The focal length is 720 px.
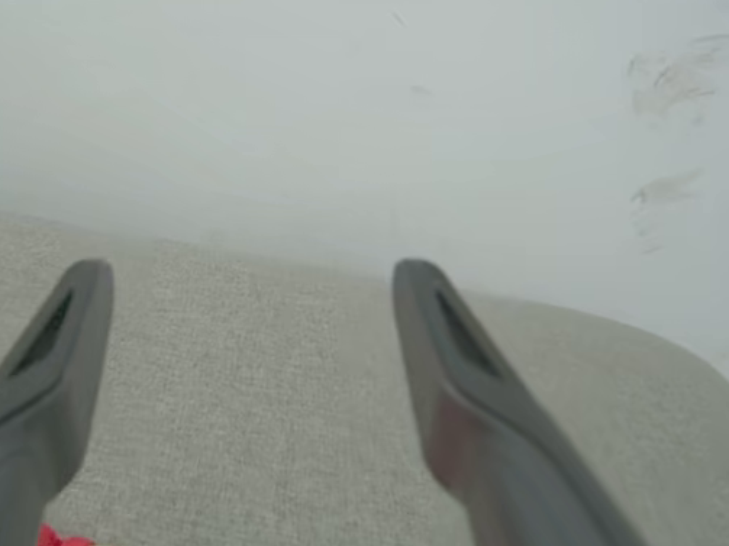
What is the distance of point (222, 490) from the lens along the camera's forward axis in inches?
10.76

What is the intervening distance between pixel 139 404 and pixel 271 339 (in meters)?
0.08

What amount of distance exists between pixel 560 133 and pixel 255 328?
33.1 cm

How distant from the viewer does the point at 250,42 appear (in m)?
0.53

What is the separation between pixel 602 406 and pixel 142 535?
0.25 m

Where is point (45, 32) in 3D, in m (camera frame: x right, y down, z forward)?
(-0.247, -0.189, 0.514)

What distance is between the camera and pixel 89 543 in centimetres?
22.9

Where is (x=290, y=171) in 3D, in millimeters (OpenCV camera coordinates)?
(-61, -86, 588)

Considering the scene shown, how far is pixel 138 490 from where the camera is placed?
262mm

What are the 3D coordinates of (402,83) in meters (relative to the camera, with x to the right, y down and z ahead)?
(0.029, -0.148, 0.554)

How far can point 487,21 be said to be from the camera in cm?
53.4

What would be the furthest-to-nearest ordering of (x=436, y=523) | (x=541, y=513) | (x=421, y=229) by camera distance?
1. (x=421, y=229)
2. (x=436, y=523)
3. (x=541, y=513)

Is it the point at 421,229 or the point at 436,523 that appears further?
the point at 421,229

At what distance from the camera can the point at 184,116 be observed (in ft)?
1.82

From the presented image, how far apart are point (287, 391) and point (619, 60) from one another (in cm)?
38.4

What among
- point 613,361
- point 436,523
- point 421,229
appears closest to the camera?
point 436,523

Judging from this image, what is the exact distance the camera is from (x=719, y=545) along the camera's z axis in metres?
0.33

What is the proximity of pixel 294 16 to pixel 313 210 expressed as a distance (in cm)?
16.4

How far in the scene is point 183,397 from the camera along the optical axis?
1.010ft

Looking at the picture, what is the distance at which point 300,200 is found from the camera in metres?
0.60

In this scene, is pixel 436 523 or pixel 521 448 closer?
pixel 521 448

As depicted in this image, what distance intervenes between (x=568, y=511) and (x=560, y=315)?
423 millimetres
